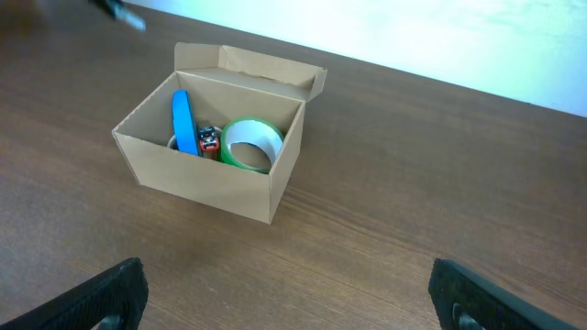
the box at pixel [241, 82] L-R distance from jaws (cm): left 7
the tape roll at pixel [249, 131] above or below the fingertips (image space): above
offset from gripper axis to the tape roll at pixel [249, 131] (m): left 0.06; down 0.06
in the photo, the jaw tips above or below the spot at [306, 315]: above
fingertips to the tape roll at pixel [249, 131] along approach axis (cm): 33
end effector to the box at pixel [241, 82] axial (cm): 37
